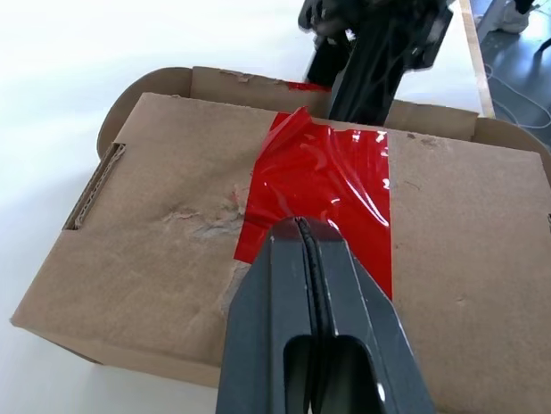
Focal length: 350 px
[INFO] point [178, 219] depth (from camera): 11.2 centimeters
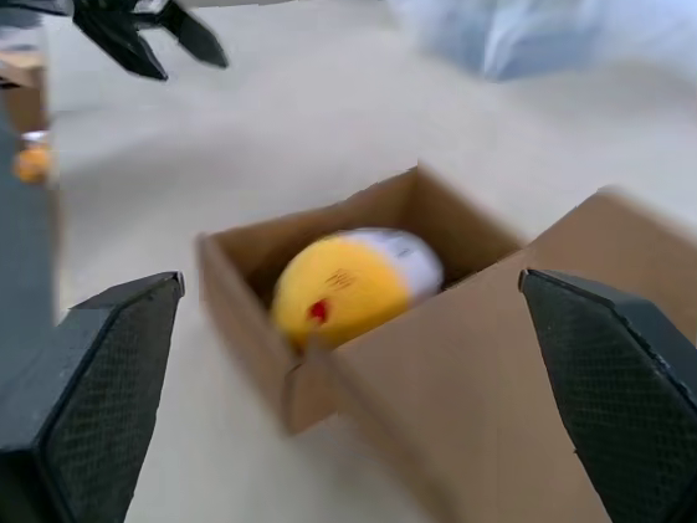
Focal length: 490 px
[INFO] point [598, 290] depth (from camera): 8.4 centimeters
